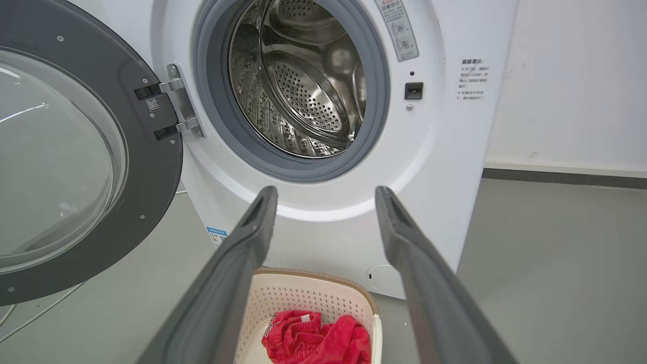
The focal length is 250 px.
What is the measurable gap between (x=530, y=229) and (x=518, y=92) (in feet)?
1.376

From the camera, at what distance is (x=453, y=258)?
443mm

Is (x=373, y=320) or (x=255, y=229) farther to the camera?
(x=373, y=320)

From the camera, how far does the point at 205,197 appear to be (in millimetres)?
600

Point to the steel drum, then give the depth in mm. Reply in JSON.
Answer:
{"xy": [303, 85], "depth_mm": 770}

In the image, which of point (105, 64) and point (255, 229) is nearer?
point (255, 229)

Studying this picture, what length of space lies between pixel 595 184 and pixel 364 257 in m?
0.906

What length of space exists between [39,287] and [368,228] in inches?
22.03

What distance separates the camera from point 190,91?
0.467m

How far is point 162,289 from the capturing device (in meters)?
0.710

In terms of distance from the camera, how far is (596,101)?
69.8 cm

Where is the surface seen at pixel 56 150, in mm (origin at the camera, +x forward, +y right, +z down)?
(354, -387, -44)

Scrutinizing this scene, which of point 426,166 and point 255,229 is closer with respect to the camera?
point 255,229

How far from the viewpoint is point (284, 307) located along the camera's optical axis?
56.2 centimetres

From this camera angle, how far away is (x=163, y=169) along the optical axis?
46.6 centimetres

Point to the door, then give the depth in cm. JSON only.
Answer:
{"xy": [151, 166], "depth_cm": 44.7}

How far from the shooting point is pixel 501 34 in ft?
0.841

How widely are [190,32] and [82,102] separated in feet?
0.633

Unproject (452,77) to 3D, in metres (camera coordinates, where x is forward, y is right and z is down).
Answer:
(0.294, 0.157, -0.122)
